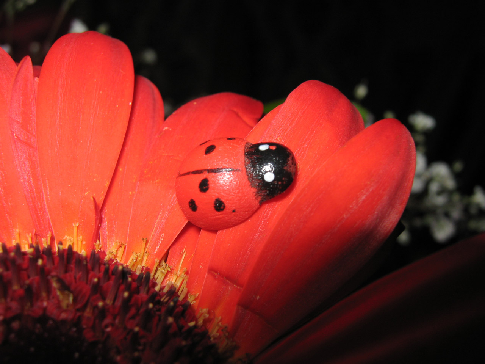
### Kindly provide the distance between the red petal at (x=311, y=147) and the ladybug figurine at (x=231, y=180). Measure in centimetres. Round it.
around 1 centimetre

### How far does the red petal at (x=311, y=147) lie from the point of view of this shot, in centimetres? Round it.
around 4 centimetres

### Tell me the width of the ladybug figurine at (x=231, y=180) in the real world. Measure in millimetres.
around 9 millimetres

